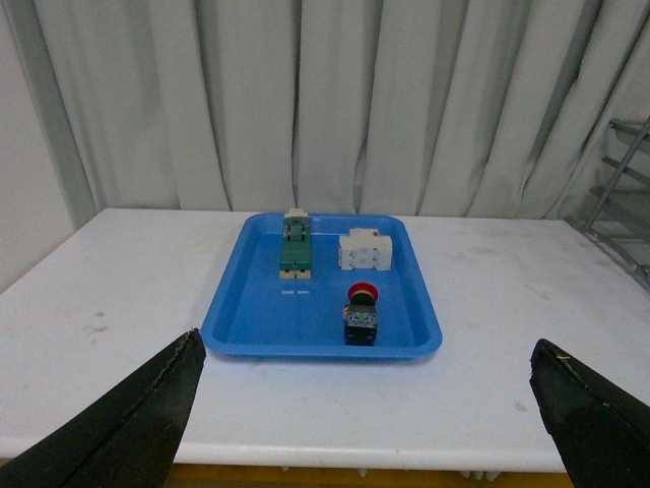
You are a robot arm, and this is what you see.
Prompt: Please report the distance between the lens and pixel (125, 124). Round it.
Response: About 26 inches

Prompt: How far is pixel (230, 326) to pixel (223, 208)? Round it.
Response: About 12 inches

Prompt: What depth would a depth sensor at the camera report for pixel (223, 208)? Round it.
Response: About 29 inches

Prompt: Say the depth of pixel (256, 136). Round it.
Response: About 26 inches

Prompt: From the camera's viewpoint, is pixel (588, 50) closer in than pixel (40, 369)?
Response: No

Prompt: Guess how far pixel (371, 56) is from the lens. Round it.
Response: About 23 inches

